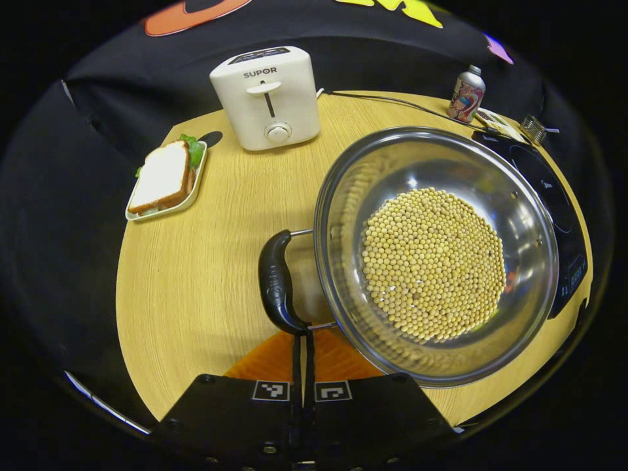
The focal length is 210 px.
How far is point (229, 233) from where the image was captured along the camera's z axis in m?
0.231

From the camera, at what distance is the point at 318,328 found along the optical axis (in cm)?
13.2

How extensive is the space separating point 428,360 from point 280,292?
14.6 centimetres

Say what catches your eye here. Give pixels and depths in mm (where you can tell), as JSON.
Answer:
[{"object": "can", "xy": [467, 95]}, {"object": "small tray", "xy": [183, 205], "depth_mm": 238}, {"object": "wooden table", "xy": [192, 288], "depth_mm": 203}, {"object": "white toaster", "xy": [267, 98], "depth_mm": 196}]

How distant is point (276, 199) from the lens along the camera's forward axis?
248 mm

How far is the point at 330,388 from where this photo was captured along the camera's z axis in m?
0.064

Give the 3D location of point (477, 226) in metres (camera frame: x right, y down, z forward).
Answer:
(0.198, -0.013, 0.198)

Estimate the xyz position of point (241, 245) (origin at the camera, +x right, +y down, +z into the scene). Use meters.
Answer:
(-0.081, 0.013, 0.223)

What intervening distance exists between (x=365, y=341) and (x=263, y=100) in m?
0.290

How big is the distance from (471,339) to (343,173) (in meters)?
0.225

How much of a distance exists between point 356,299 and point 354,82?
1.684 ft

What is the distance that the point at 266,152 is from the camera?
289 mm

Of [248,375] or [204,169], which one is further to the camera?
[204,169]

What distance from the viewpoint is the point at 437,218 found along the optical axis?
0.680ft

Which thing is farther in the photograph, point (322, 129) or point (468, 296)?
point (322, 129)

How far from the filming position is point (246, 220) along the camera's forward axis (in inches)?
9.36

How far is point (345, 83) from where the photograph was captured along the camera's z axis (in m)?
0.364
